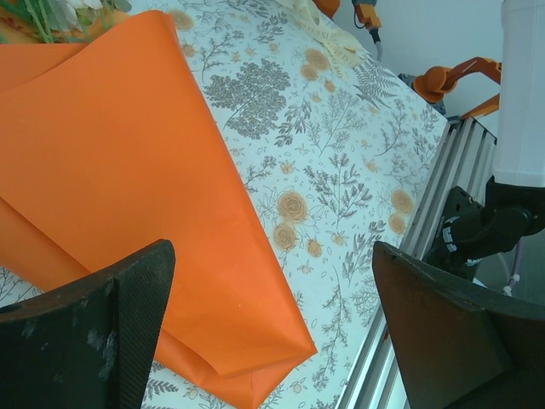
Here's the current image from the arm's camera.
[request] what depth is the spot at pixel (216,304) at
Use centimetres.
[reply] 28.5
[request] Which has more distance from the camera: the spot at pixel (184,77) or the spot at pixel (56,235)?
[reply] spot at pixel (184,77)
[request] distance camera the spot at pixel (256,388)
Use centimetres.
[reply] 28.8
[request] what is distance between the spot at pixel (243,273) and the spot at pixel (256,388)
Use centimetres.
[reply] 10.0
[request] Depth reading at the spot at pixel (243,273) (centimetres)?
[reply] 31.0
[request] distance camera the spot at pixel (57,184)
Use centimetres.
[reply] 26.6
